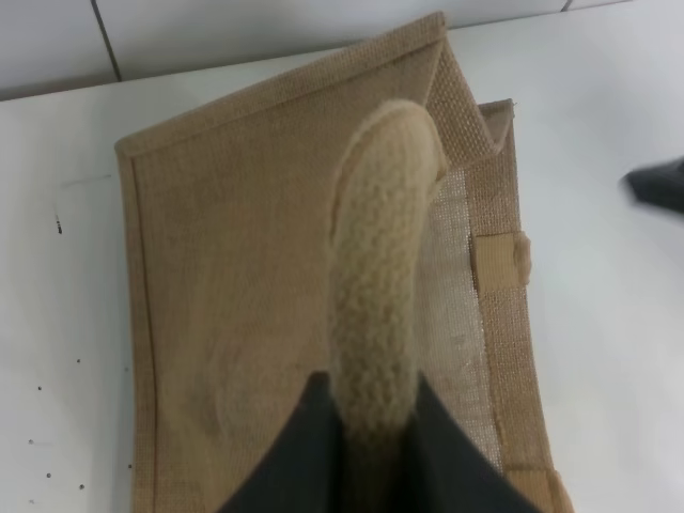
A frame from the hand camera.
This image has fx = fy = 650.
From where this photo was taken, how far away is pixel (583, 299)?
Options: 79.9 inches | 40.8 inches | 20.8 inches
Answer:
20.8 inches
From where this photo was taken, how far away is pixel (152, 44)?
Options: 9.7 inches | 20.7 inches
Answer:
20.7 inches
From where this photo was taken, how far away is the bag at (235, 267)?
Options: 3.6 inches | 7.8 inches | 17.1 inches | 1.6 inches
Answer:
17.1 inches
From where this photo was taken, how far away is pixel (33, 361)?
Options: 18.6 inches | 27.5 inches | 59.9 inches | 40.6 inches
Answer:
18.6 inches
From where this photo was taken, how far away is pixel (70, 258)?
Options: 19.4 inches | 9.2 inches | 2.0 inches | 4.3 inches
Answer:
19.4 inches
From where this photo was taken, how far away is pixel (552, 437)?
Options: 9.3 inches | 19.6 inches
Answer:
19.6 inches
